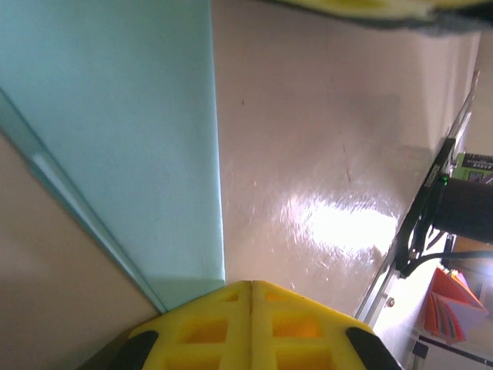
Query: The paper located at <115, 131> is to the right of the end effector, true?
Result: no
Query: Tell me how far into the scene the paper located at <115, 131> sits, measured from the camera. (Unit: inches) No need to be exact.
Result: 2 inches
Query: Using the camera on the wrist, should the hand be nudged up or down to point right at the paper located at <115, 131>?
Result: up
